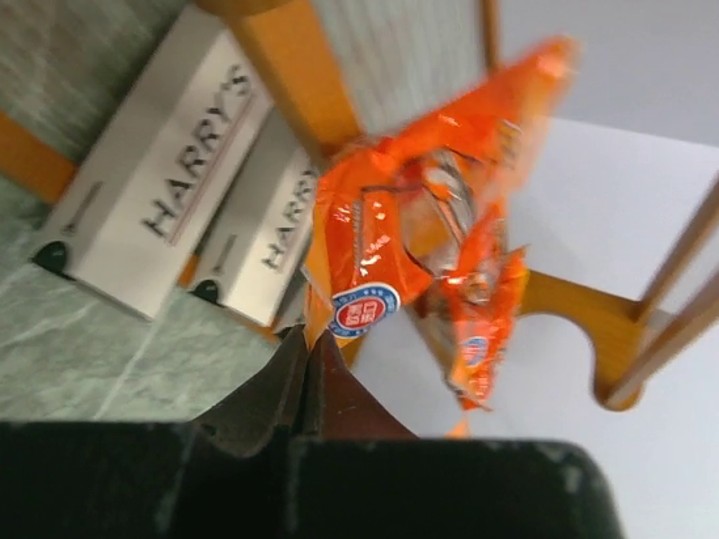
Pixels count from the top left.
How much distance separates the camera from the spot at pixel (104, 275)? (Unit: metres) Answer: 0.213
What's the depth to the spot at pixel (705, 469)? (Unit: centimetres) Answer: 59.2
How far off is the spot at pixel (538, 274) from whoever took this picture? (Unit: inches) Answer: 21.2
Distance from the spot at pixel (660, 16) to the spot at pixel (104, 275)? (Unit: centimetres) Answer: 48.9
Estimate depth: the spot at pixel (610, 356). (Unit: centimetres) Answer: 49.6
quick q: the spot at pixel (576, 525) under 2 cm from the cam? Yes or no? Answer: no
